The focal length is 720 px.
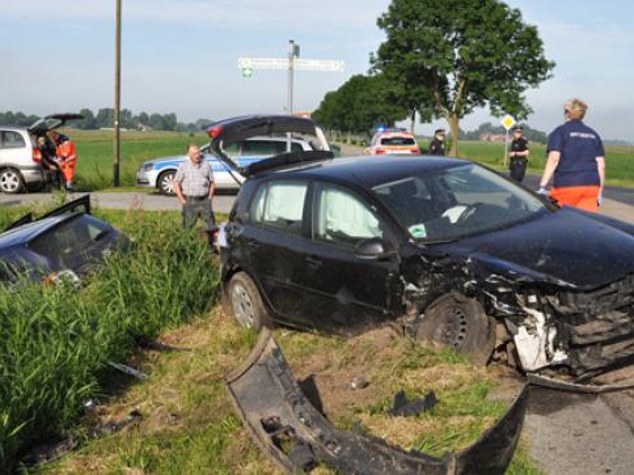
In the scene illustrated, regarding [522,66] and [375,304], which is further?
[522,66]

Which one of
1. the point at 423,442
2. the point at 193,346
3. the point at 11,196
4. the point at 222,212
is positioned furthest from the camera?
the point at 11,196

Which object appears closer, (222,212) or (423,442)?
(423,442)

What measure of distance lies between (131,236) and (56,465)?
477cm

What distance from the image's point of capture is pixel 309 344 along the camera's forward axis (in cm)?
589

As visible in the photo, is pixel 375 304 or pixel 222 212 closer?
pixel 375 304

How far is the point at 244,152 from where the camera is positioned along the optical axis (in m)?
19.6

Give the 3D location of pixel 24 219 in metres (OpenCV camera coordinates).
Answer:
(-3.89, -0.24, 9.73)

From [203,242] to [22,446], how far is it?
3955mm

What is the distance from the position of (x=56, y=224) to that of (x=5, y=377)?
369 cm

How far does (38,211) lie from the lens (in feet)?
43.6

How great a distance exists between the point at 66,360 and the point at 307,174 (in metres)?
2.40

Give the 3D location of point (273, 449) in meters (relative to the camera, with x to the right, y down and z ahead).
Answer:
(-0.24, 1.15, 3.92)

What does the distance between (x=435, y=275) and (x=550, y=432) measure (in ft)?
4.16

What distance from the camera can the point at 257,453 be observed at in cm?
405

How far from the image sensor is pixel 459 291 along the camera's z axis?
4733 millimetres

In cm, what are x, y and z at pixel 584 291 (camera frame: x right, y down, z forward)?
(161, 32, 431)

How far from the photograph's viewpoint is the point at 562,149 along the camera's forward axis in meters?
7.66

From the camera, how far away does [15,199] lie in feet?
57.7

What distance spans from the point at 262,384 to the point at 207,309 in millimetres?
3093

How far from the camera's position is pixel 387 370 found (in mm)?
4778

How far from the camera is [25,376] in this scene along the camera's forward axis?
4784mm

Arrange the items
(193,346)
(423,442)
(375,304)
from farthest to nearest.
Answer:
(193,346), (375,304), (423,442)
